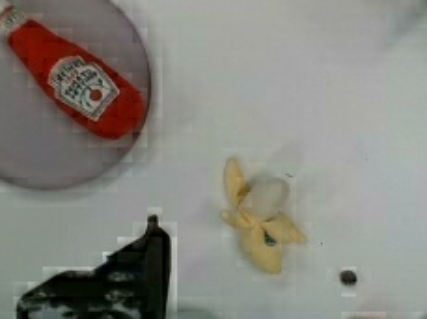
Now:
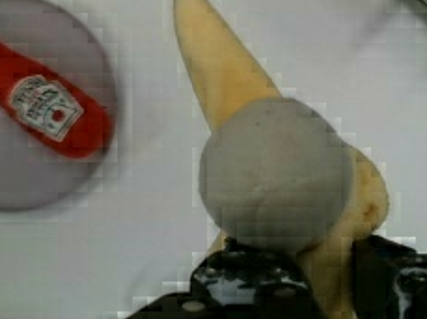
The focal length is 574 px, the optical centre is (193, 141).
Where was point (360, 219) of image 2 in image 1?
moved
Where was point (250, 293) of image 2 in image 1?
on the gripper
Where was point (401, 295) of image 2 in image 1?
on the gripper
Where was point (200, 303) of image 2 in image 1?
on the gripper
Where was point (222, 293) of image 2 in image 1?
on the gripper
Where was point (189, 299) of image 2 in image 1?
on the gripper
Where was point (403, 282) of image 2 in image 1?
on the gripper
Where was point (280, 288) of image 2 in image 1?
on the gripper
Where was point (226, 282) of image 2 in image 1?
on the gripper
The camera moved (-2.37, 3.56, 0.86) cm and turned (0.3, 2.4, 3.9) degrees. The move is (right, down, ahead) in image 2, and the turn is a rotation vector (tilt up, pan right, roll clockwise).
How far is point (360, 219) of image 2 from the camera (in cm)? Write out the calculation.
Match in image 1: it moved, so can't triangulate
Depth ≈ 16.0 cm
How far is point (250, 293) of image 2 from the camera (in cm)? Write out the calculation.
Match in image 1: it moves with the camera, so can't triangulate
Depth ≈ 11.1 cm
